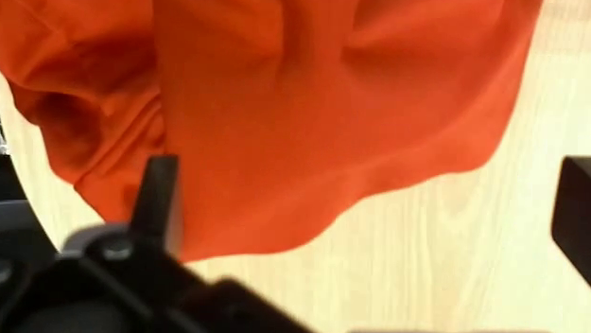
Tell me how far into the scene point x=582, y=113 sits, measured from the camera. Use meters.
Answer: Approx. 0.608 m
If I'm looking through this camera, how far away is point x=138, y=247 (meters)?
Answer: Approx. 0.116 m
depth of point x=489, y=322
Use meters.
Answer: Approx. 0.738 m
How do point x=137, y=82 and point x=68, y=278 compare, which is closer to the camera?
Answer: Point x=68, y=278
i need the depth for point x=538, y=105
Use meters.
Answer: Approx. 0.599 m
